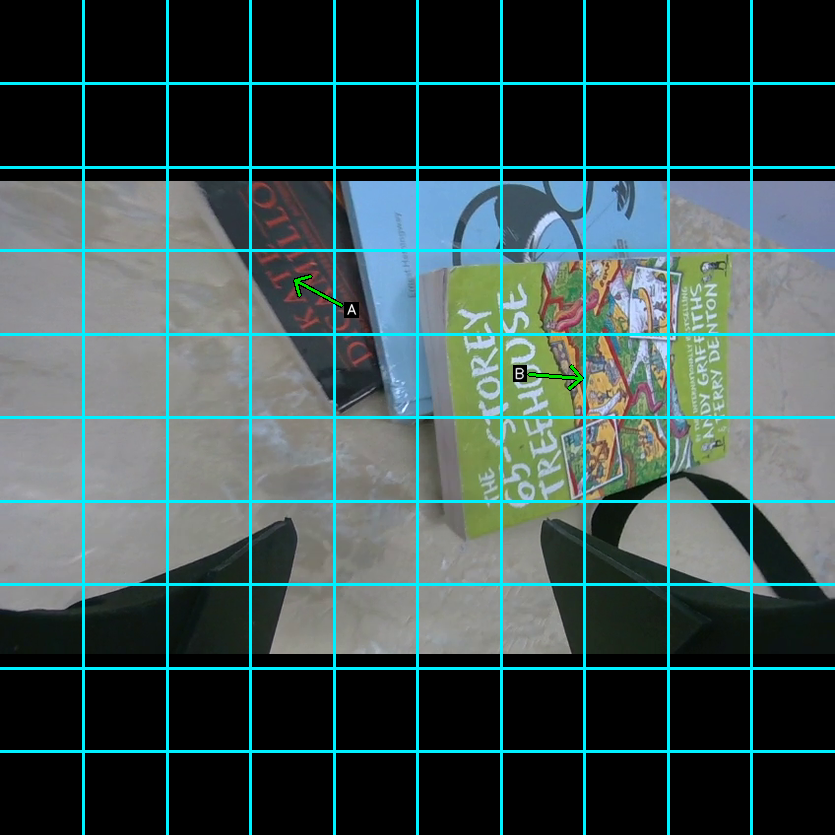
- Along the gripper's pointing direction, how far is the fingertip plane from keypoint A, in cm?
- 11.6 cm more.
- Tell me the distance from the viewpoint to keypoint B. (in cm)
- Close to 22.3 cm.
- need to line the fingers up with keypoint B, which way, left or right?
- The answer is right.
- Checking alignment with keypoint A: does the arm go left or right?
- Left for keypoint A.
